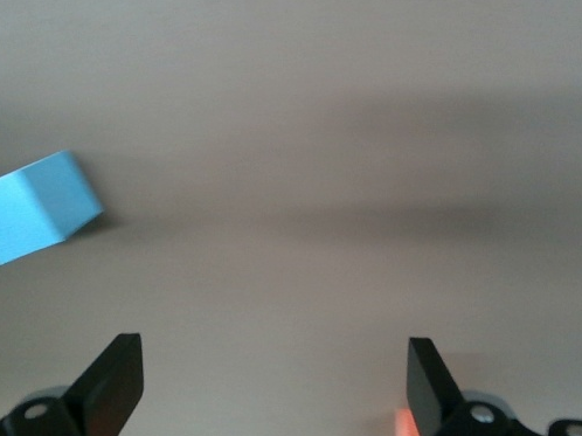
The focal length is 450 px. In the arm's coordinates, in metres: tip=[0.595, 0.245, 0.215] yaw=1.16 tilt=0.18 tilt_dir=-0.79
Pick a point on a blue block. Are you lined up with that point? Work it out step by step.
Blue block: pixel (26, 207)
Where the gripper would land: (310, 180)
Gap right in the picture ≈ -0.204 m
Gap up in the picture ≈ -0.004 m
Picture right, in the arm's axes = (cos(yaw), sin(yaw)) = (cos(1.16), sin(1.16)) = (0.399, 0.917)
Picture up, in the arm's axes = (-sin(yaw), cos(yaw)) = (-0.917, 0.399)
Move = gap right × picture right + gap up × picture up = -0.204 × (0.399, 0.917) + (-0.004) × (-0.917, 0.399) = (-0.078, -0.189) m
New position = tip + move = (0.595, 0.245) + (-0.078, -0.189) = (0.517, 0.056) m
Distance to move = √((-0.078)² + (-0.189)²) = 0.204 m
Lined up (within 0.02 m)? 0.204 ≥ 0.02, so no
